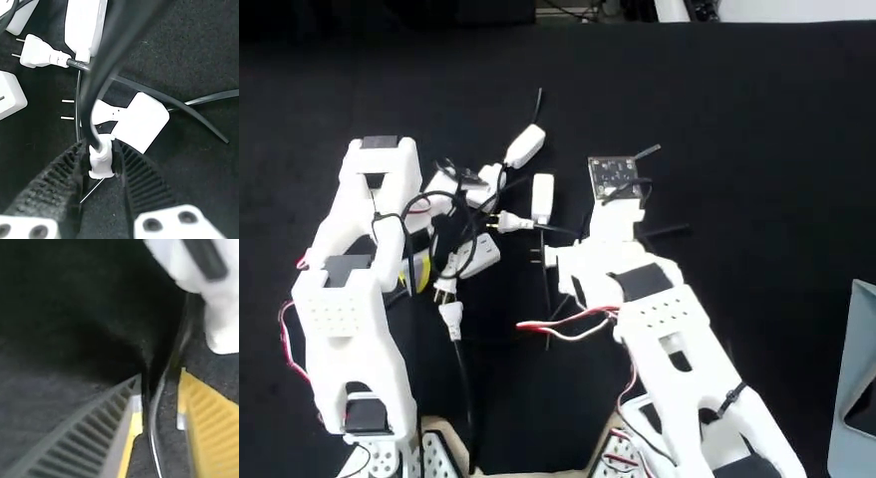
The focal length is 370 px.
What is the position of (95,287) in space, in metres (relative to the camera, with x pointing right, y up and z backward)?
(-0.006, 0.019, -0.096)

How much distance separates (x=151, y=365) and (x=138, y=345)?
0.011 meters

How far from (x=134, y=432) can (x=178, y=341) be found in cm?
3.2

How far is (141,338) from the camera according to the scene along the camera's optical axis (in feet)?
0.371

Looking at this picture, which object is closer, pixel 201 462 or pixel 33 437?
pixel 201 462

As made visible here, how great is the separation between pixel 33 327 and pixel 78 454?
0.035 m

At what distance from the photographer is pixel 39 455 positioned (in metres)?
0.093

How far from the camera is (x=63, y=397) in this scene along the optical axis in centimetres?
11.9

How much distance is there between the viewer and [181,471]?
177 millimetres

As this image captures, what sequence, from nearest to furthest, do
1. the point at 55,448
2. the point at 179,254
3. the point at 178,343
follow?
the point at 179,254 → the point at 55,448 → the point at 178,343

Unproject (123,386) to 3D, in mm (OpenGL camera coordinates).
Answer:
(1, -9, -120)

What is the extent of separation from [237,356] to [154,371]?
0.106 ft

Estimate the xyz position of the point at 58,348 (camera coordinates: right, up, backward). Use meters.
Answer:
(-0.017, 0.003, -0.106)

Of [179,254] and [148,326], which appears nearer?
[179,254]

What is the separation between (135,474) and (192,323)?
8.3 centimetres

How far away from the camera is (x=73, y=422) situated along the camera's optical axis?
10.4 cm

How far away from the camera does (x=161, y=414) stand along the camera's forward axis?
0.142 m

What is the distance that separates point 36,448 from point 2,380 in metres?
0.024

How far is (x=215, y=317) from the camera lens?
0.310ft

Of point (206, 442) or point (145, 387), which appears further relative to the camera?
point (145, 387)

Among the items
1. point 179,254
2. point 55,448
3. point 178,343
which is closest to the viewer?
point 179,254

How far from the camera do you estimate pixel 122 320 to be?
10.6 cm

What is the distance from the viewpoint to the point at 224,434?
0.317ft
